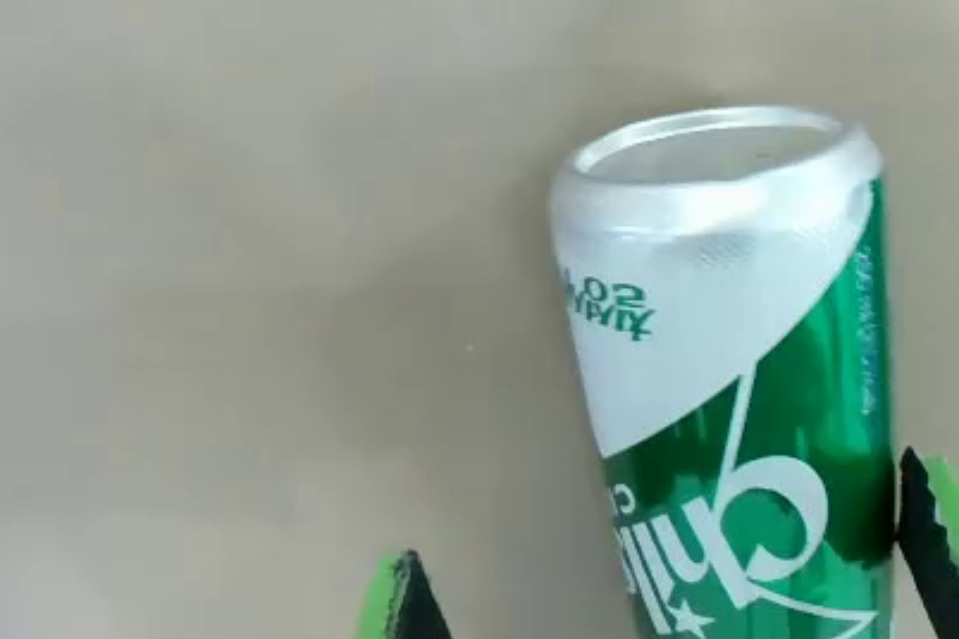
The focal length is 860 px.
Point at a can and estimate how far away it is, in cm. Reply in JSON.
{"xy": [716, 232], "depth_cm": 10.9}
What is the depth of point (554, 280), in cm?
16.4
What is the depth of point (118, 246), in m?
0.153
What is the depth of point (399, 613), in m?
0.111
